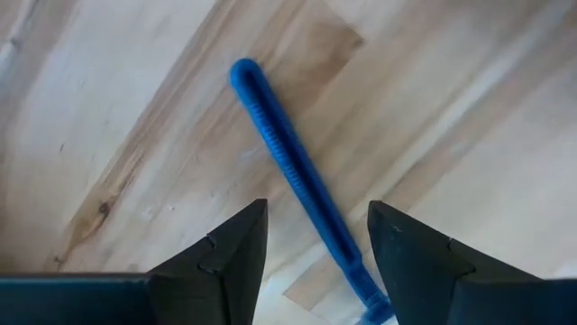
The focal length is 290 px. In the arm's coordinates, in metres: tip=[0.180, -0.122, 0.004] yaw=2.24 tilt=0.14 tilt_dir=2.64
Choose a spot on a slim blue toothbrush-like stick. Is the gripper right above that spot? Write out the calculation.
Slim blue toothbrush-like stick: at (293, 181)
Spot straight below the gripper: (312, 205)
Error right in the picture ≈ -0.008 m
Error up in the picture ≈ 0.011 m
Picture right, in the arm's axes = (cos(yaw), sin(yaw)) = (cos(2.24), sin(2.24)) = (-0.620, 0.784)
Picture up, in the arm's axes = (-sin(yaw), cos(yaw)) = (-0.784, -0.620)
Move = error right × picture right + error up × picture up = -0.008 × (-0.620, 0.784) + 0.011 × (-0.784, -0.620) = (-0.004, -0.013) m
New position = tip + move = (0.180, -0.122) + (-0.004, -0.013) = (0.176, -0.135) m
Distance to move = √((-0.004)² + (-0.013)²) = 0.014 m
Lined up (within 0.02 m)? 0.014 < 0.02, so yes
